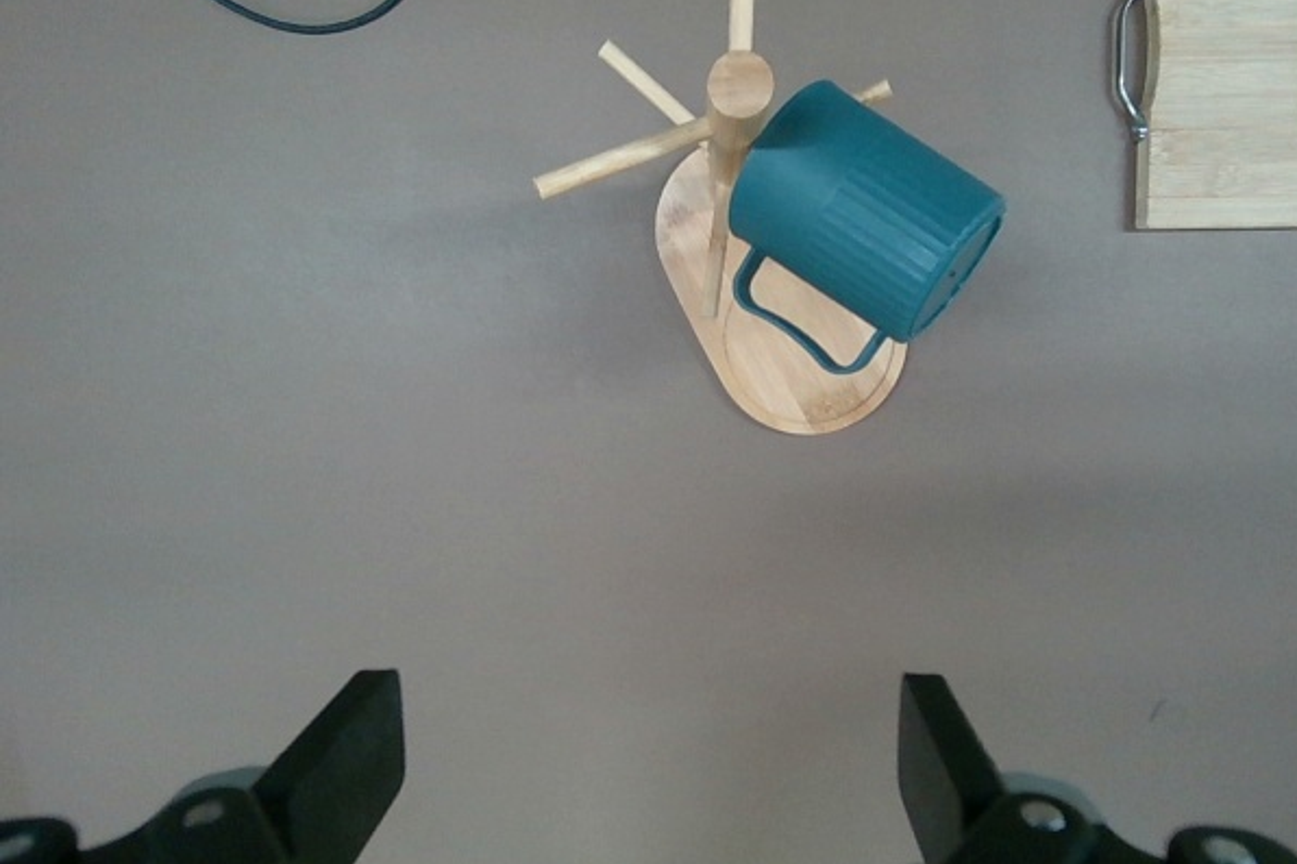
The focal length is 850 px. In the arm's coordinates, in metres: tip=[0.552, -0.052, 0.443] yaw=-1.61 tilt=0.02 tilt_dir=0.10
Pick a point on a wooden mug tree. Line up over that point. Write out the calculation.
Wooden mug tree: at (771, 379)
Spot straight below the gripper: (691, 446)
Error right in the picture ≈ 0.057 m
Error up in the picture ≈ 0.047 m
Picture right, in the arm's axes = (cos(yaw), sin(yaw)) = (cos(-1.61), sin(-1.61)) = (-0.039, -0.999)
Picture up, in the arm's axes = (-sin(yaw), cos(yaw)) = (0.999, -0.039)
Move = error right * picture right + error up * picture up = 0.057 * (-0.039, -0.999) + 0.047 * (0.999, -0.039) = (0.045, -0.059) m
New position = tip + move = (0.552, -0.052) + (0.045, -0.059) = (0.597, -0.111) m
Length of the move = sqrt(0.045^2 + (-0.059)^2) = 0.074 m
Lined up to begin with (within 0.02 m)? 0.074 >= 0.02, so no
